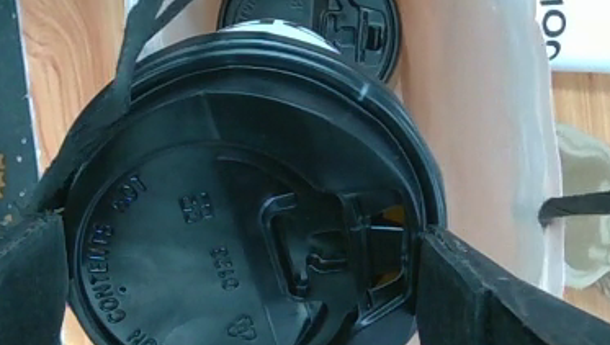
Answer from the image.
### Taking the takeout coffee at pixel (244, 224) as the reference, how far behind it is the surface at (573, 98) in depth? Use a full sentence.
The depth gap between the takeout coffee at pixel (244, 224) and the farther surface at (573, 98) is 44.7 cm.

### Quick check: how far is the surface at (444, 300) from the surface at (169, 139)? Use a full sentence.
A straight line from the surface at (444, 300) to the surface at (169, 139) would be 5.9 cm long.

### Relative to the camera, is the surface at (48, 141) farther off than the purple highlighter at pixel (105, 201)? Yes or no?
I don't see any purple highlighter in this image.

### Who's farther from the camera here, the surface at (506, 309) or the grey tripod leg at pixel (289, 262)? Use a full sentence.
I don't see the grey tripod leg anywhere in the frame.

